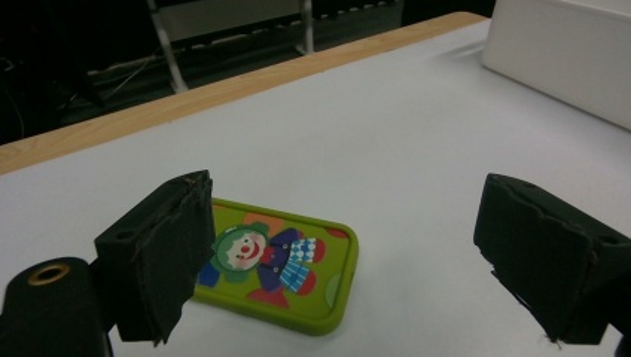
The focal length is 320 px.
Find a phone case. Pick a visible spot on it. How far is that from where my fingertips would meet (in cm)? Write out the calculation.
Where the fingertips would meet: pixel (343, 200), depth ≈ 11.4 cm
Phone case: pixel (277, 274), depth ≈ 20.5 cm
Forward = object depth - fingertip depth = 20.5 - 11.4 = 9.1 cm
Right of the fingertips ≈ -3.4 cm
Down from the fingertips ≈ 5.3 cm
Straight-line distance = sqrt(forward^2 + right^2 + down^2) = sqrt(9.1^2 + (-3.4)^2 + 5.3^2) = 11.1 cm
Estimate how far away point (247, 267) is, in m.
0.209
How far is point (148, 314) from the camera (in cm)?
6.6
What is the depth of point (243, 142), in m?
0.321
